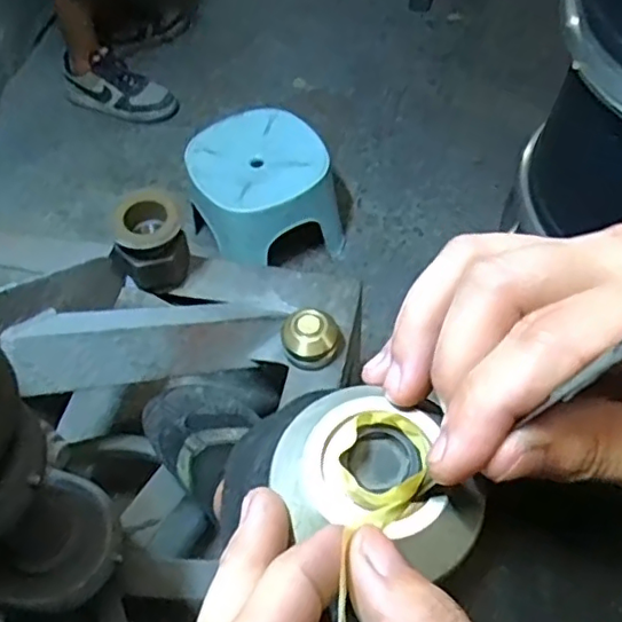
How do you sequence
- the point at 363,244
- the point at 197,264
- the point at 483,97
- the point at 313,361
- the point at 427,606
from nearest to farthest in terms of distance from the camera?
the point at 427,606
the point at 313,361
the point at 197,264
the point at 363,244
the point at 483,97

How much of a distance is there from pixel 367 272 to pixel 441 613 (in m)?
0.962

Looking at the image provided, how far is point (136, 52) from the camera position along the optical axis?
1355 millimetres

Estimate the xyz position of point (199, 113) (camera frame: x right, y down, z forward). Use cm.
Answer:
(-22.3, -39.6, 131.8)

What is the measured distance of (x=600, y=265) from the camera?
17.0 centimetres

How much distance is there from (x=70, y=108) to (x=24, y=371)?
2.888 ft

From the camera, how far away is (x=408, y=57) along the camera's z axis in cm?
139.1

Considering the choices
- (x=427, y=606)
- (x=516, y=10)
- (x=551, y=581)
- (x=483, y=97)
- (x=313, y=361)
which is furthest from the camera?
(x=516, y=10)

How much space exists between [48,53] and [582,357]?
4.591 feet

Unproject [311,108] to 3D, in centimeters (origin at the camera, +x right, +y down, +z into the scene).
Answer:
(0.0, -39.6, 128.3)

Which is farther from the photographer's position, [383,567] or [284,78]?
[284,78]

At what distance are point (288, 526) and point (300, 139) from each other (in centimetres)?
91.3

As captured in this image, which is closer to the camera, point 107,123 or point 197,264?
point 197,264

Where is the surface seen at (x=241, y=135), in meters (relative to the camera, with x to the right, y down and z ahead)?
(-0.112, -0.280, 1.048)

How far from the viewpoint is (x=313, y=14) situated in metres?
1.463

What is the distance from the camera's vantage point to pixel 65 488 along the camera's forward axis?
0.600 m

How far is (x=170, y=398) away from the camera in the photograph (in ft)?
2.264

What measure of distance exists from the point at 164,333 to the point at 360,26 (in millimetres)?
1044

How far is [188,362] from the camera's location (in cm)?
67.9

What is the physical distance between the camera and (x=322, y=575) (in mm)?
151

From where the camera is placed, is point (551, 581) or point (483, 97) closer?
point (551, 581)

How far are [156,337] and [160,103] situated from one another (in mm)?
773

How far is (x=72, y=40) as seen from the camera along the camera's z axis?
124.3cm
